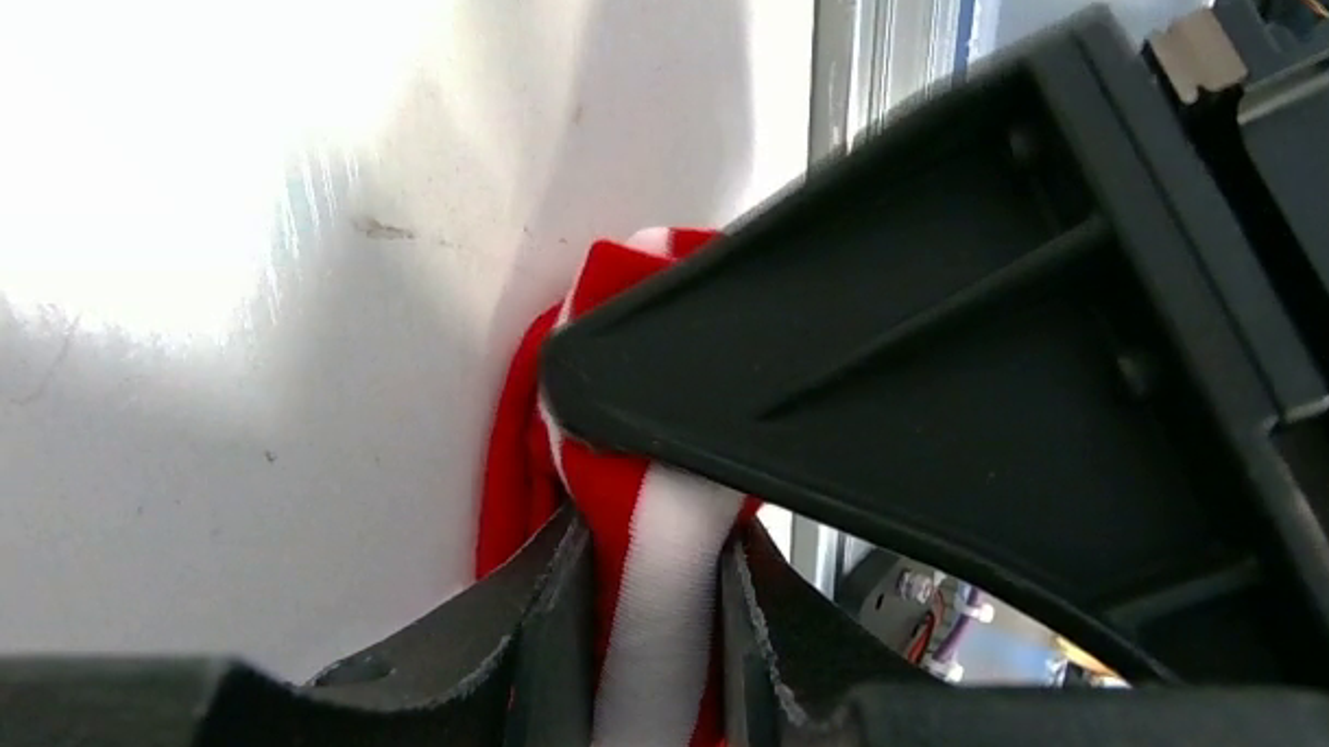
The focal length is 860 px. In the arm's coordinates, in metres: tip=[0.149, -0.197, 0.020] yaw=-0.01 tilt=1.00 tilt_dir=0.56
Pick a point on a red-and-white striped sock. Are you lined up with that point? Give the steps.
Red-and-white striped sock: at (662, 520)
Spot straight below the gripper: (575, 477)
Gap right in the image ≈ -0.020 m, ignoring height (the point only appears right of the landing spot because of the viewpoint)
Gap up in the image ≈ 0.014 m, ignoring height (the point only appears below the landing spot because of the viewpoint)
Image right, in the arm's axes = (cos(yaw), sin(yaw)) = (cos(-0.01), sin(-0.01)) = (1.000, -0.010)
Image up, in the arm's axes = (-sin(yaw), cos(yaw)) = (0.010, 1.000)
Move = gap right × image right + gap up × image up = -0.020 × (1.000, -0.010) + 0.014 × (0.010, 1.000) = (-0.020, 0.014) m
Target = tip + move = (0.149, -0.197) + (-0.020, 0.014) = (0.129, -0.183) m
Distance to move = √((-0.020)² + 0.014²) = 0.024 m
Lined up (within 0.02 m)? 0.024 ≥ 0.02, so no
